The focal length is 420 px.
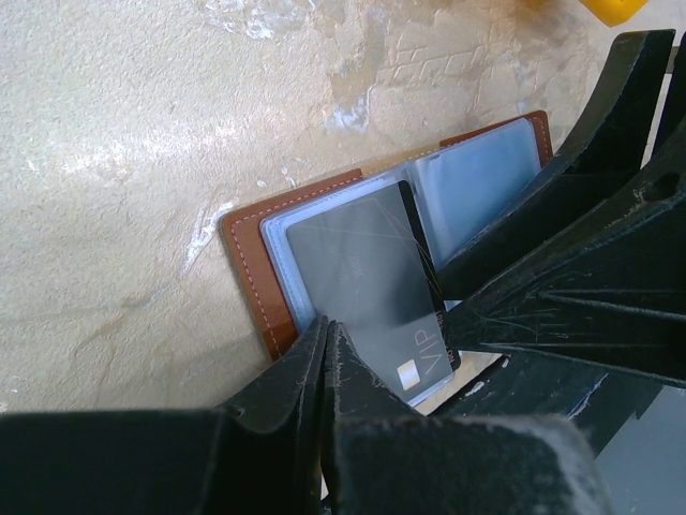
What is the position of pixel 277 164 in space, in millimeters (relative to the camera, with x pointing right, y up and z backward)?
(-26, 34, -146)

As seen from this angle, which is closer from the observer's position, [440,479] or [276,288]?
[440,479]

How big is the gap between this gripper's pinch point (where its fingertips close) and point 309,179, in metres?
0.055

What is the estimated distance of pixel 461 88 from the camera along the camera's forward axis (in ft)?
0.635

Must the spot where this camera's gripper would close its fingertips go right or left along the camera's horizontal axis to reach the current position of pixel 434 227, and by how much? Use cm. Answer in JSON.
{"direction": "right", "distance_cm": 4.4}

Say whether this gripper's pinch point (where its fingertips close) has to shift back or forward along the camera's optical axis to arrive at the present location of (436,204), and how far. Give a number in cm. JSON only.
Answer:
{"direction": "forward", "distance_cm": 2.6}

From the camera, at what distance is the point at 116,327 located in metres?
0.122

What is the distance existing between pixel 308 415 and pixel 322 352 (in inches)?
1.40

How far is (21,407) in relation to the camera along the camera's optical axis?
111 mm

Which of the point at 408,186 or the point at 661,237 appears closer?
the point at 661,237

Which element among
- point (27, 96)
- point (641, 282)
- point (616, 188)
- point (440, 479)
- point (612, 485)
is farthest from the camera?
point (612, 485)

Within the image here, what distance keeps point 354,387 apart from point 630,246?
0.096 metres

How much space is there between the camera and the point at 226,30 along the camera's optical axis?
0.437ft

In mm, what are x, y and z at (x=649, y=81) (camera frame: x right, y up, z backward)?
(103, 62, -142)

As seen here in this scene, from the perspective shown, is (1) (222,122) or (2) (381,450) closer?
(2) (381,450)

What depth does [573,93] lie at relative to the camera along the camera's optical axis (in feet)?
0.809

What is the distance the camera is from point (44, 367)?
0.113 metres

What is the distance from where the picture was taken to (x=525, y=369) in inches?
9.25

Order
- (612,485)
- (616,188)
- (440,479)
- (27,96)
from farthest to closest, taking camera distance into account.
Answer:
(612,485) > (616,188) > (27,96) > (440,479)

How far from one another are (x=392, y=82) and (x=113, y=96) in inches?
4.11

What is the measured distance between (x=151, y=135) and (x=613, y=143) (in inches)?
6.17

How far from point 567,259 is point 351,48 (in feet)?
0.358

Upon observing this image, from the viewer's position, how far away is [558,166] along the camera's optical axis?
159mm

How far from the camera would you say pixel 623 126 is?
0.147m

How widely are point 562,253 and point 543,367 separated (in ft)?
0.471

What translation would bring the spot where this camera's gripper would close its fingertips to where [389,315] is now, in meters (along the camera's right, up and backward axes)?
(0.024, 0.003, -0.016)

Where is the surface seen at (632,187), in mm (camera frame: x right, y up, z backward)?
(82, 21, -119)
